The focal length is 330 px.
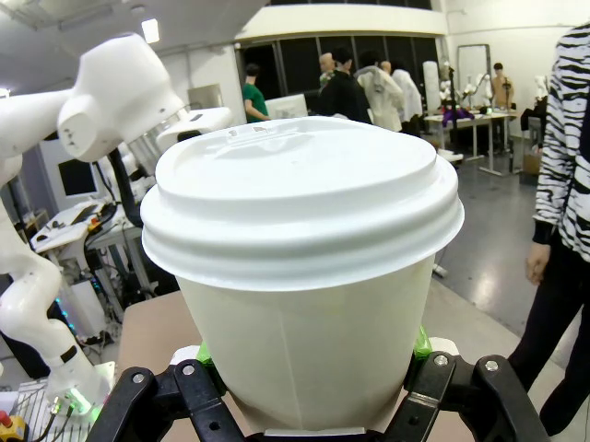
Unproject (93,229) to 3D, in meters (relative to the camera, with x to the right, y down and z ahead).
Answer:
(-1.379, 0.007, 2.015)

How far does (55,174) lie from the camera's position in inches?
194.73

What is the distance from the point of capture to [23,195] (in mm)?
4069

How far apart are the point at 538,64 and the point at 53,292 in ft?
20.656

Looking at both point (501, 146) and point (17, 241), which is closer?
point (17, 241)

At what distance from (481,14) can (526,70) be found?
162.9 cm

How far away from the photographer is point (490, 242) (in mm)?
2560

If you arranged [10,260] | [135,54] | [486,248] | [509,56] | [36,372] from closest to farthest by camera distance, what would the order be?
[135,54], [10,260], [36,372], [486,248], [509,56]

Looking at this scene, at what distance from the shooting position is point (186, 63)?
5.336m

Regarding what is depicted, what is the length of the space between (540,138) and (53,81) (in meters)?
7.337

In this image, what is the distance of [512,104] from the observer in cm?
465.0

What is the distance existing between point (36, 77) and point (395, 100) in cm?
479.1

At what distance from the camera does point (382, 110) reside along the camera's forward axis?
315.2 centimetres

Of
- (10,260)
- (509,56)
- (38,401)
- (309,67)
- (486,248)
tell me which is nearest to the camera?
(10,260)

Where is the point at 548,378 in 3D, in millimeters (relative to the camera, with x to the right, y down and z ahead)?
(1268, 752, 1205)

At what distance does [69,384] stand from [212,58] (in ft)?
19.816

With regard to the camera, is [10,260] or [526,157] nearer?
[10,260]

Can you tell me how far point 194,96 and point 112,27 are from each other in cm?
263.7

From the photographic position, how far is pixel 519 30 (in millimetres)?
4104

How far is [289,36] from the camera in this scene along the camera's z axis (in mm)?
5674

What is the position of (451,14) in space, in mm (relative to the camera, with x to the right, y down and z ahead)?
(3375, -4645, 5645)

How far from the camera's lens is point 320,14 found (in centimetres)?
558.7
